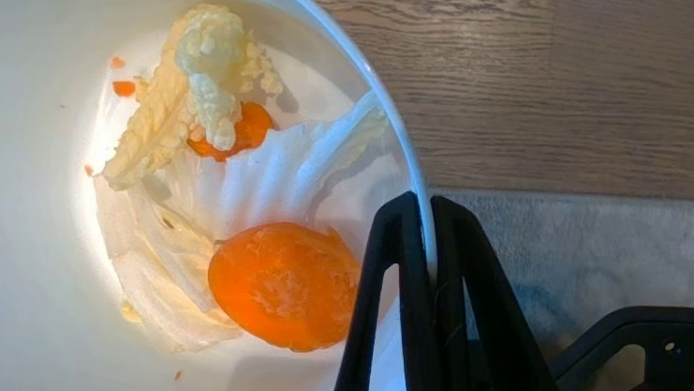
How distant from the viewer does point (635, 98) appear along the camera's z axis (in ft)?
2.274

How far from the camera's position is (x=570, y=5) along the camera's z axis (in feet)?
2.263

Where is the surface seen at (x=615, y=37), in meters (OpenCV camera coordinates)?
(0.309, -0.180, 0.687)

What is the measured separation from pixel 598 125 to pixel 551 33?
0.398 ft

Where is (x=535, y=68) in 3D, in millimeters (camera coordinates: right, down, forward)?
(221, -148, 706)

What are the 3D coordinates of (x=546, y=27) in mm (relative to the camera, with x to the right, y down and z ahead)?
(231, -193, 698)

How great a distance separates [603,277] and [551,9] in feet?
1.078

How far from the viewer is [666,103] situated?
689 mm

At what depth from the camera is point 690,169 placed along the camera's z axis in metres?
0.694

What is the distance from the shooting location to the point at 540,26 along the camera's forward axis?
0.698 meters

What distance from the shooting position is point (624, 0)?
26.78 inches

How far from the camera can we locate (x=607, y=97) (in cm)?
69.8

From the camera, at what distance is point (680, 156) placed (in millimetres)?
694

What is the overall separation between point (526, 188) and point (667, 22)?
243 mm

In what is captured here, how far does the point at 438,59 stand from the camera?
2.366 feet
